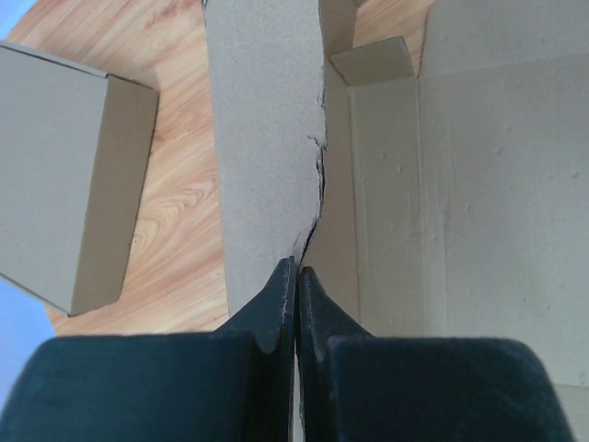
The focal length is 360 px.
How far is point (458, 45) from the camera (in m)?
0.285
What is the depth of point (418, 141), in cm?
30.2
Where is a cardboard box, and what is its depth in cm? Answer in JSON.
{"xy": [76, 122], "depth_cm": 35.6}
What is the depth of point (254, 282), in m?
0.161
